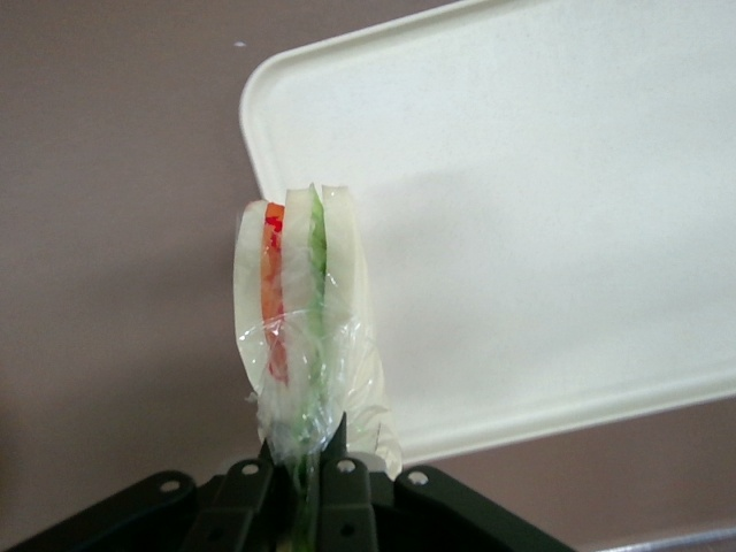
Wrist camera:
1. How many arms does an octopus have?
An octopus has eight arms.
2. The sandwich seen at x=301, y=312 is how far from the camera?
141 mm.
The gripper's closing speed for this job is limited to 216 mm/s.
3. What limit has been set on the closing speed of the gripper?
The closing speed is limited to 216 mm/s.
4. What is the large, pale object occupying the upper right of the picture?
A white tray
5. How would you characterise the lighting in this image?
Rather dim, with soft shadows
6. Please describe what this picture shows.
A black gripper holds a sandwich in clear plastic wrapping beside a white tray on a brownish surface.
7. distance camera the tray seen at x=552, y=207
273 mm.
